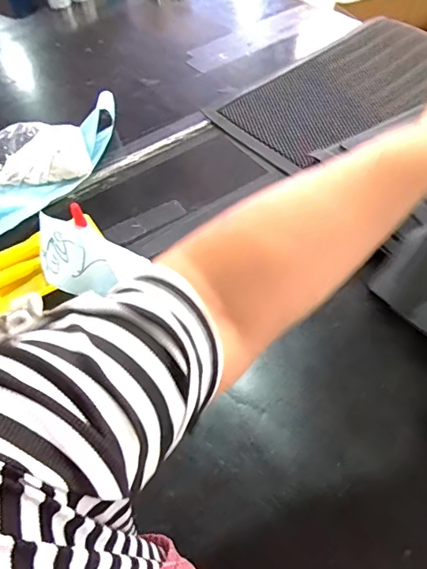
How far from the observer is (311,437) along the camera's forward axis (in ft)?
1.854

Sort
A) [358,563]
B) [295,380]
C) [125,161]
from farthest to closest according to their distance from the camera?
[125,161] > [295,380] > [358,563]

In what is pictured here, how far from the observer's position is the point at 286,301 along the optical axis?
323 mm

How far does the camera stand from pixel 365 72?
105.2cm

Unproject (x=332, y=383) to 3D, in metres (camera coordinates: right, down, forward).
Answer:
(0.161, 0.133, 0.603)

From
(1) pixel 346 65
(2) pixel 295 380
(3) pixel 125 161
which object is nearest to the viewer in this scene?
(2) pixel 295 380

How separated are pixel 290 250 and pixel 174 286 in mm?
83

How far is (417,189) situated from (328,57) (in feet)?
2.890

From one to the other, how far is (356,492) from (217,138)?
683 mm

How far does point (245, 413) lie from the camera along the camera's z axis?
1.907 feet

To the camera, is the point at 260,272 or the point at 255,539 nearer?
the point at 260,272

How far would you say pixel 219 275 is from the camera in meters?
0.309

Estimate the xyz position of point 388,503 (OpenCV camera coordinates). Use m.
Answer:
(0.203, 0.254, 0.518)

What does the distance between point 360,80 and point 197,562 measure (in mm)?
1025

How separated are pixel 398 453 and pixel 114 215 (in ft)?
1.900

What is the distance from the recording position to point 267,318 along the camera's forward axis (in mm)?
325

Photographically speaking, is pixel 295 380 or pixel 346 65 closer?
pixel 295 380

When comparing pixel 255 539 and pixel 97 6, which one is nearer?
pixel 255 539

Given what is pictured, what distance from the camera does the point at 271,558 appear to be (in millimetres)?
493

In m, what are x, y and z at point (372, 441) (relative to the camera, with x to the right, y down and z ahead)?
(0.198, 0.196, 0.558)

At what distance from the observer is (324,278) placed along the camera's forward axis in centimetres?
32.7

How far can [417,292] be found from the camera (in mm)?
637

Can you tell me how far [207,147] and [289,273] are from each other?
0.632m
